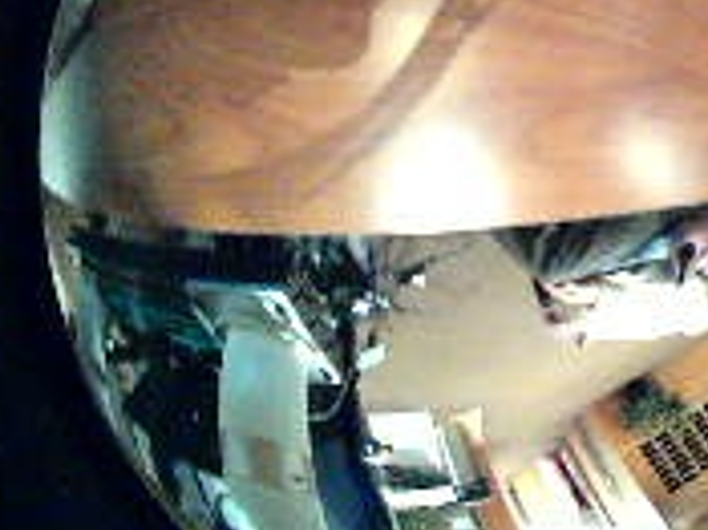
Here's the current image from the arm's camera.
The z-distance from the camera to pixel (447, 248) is 126 cm.
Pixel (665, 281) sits 38 cm from the camera.
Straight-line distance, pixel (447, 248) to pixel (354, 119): 118 cm.
